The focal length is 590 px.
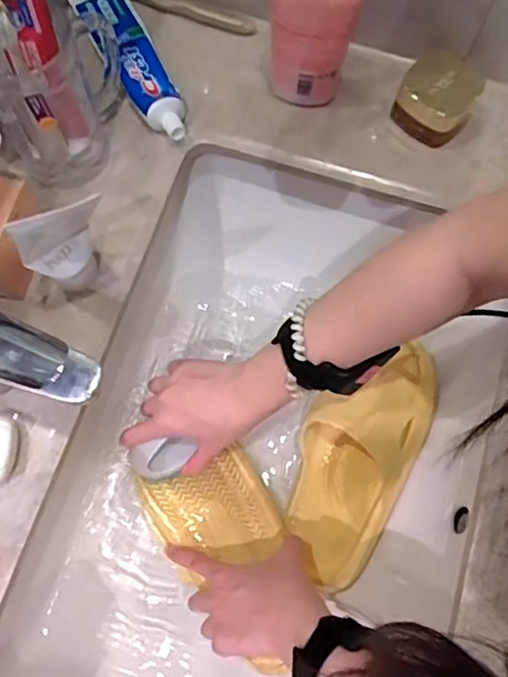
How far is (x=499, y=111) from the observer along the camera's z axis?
55.1cm

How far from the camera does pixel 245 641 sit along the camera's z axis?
444 millimetres

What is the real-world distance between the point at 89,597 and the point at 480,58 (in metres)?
0.615

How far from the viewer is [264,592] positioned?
44.9 centimetres

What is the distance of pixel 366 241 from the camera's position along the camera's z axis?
0.593 meters

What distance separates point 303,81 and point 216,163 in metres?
0.115

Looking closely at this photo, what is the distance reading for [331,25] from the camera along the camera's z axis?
0.460m

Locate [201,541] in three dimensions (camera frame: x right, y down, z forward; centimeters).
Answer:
(-4.8, 18.9, 54.1)

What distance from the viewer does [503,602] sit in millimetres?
409

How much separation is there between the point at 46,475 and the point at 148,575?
189mm

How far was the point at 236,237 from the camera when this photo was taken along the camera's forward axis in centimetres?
62.4

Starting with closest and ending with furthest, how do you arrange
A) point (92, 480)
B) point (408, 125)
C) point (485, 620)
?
point (485, 620)
point (408, 125)
point (92, 480)

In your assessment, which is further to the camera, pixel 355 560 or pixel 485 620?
pixel 355 560

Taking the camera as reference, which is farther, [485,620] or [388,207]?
[388,207]

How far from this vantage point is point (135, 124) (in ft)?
1.762

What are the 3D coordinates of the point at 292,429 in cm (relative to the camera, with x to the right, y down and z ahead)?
(4.1, 9.7, 61.7)

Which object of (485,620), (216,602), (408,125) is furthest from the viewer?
(408,125)

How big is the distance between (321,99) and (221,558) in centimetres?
42.8

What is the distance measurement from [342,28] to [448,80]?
0.104 metres

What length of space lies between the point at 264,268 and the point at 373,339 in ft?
0.853

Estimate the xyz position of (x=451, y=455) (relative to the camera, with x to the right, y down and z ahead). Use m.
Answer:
(0.113, 0.067, 0.335)

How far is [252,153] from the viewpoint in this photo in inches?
21.23

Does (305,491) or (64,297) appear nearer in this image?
(64,297)
